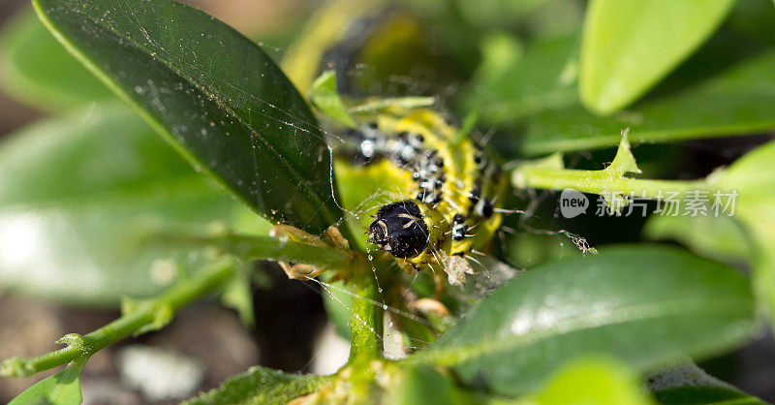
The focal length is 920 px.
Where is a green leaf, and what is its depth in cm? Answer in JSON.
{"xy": [597, 316], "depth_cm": 4.3}
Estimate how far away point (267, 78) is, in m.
0.05
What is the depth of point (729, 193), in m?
0.05
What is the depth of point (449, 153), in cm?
6.3
